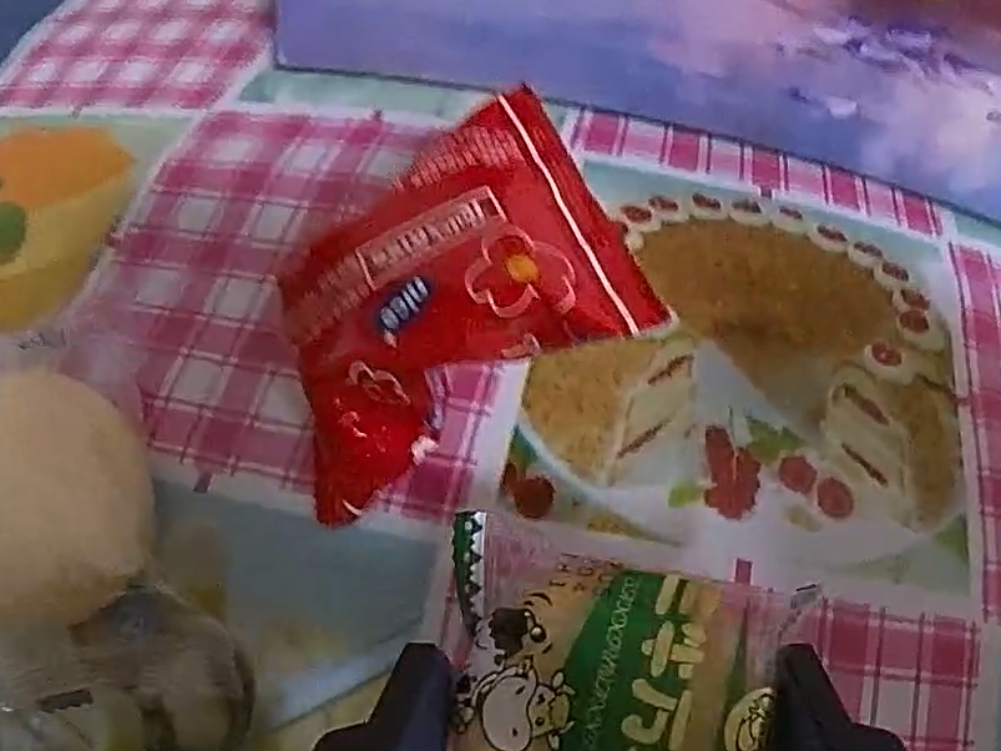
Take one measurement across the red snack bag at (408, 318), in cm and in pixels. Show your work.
True size: about 6.6 cm
Edge pixels: (302, 385), (595, 201)
Size in the image = sqrt((595 - 302)^2 + (385 - 201)^2) = 346 px
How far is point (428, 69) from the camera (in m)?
0.217
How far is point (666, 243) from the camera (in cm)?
20.1
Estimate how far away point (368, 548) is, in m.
0.155
